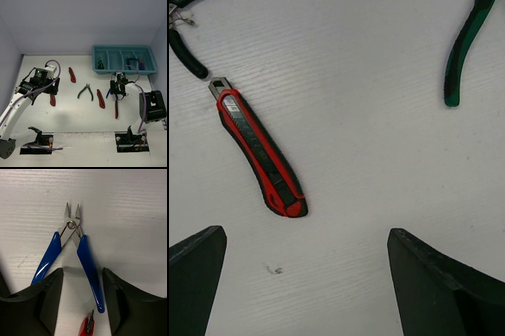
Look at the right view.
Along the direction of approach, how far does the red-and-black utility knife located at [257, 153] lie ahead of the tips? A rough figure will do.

Estimated 0.16 m.

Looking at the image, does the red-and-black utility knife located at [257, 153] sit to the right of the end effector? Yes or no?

no

